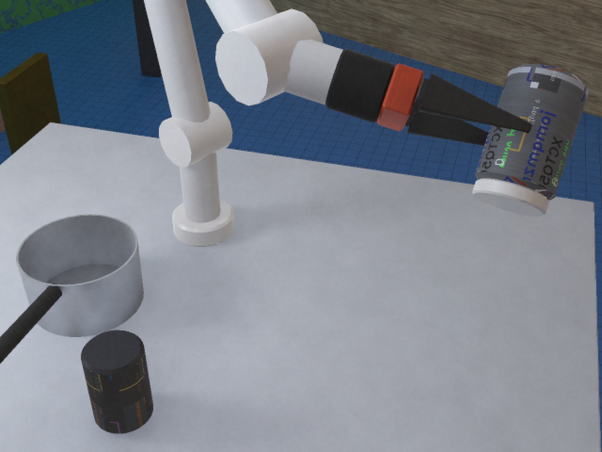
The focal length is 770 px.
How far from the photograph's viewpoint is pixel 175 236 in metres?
1.28

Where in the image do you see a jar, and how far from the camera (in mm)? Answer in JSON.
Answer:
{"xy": [537, 153], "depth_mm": 745}

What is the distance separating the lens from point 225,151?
4.956 ft

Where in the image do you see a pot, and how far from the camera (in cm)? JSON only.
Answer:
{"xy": [73, 263], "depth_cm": 120.0}

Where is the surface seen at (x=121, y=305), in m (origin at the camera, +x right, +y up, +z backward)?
(-0.253, -0.112, -1.088)

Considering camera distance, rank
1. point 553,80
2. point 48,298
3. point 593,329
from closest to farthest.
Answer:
point 553,80 < point 48,298 < point 593,329

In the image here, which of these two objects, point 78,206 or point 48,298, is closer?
point 48,298

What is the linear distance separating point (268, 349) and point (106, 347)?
9.52 inches

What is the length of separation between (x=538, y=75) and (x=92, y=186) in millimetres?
893

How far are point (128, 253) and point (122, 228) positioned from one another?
0.145 ft

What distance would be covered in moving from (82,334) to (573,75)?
2.364ft

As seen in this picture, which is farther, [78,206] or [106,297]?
[78,206]

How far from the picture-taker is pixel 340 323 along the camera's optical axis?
1108mm

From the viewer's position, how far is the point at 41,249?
1.15 meters

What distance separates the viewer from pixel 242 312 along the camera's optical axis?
3.698 ft

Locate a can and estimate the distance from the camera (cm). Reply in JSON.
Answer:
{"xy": [118, 380], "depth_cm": 88.8}

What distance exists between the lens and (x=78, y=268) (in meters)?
1.20

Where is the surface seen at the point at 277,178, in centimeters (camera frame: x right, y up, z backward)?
(-4.4, 8.8, -142.8)

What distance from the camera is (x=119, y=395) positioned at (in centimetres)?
90.2

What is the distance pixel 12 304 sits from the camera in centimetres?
113.8
